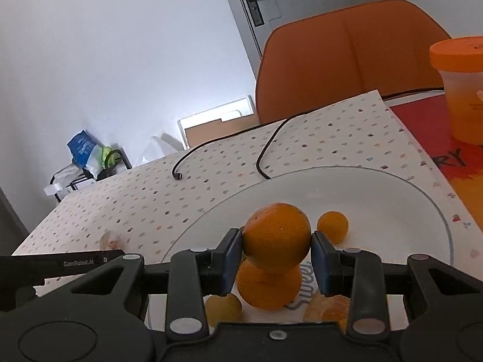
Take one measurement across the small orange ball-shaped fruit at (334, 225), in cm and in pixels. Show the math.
Real span ≈ 2.5 cm
Edges: (322, 214), (346, 236)
Span in the image = sqrt((346 - 322)^2 + (236 - 214)^2) = 33 px
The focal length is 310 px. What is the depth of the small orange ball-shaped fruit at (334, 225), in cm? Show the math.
Distance from the camera = focal length * real span / span in the image = 310 * 2.5 / 33 = 23.5 cm
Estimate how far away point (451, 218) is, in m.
0.21
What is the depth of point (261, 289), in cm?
18.1
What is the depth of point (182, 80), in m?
1.68
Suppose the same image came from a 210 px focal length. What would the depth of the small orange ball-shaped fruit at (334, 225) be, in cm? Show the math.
Distance from the camera = focal length * real span / span in the image = 210 * 2.5 / 33 = 15.9 cm
